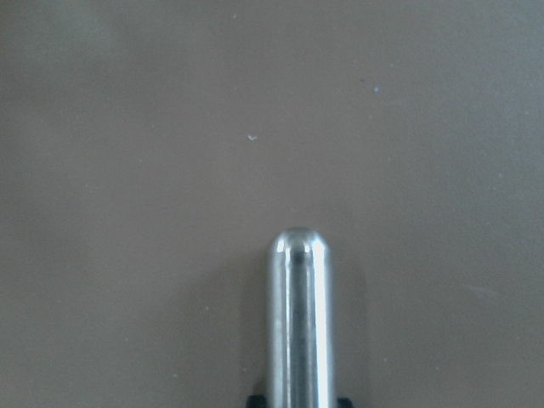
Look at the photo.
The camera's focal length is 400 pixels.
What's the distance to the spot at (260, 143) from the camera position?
About 15.1 centimeters
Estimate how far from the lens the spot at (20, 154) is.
About 15.7 centimeters
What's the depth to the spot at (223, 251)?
About 15.0 centimeters
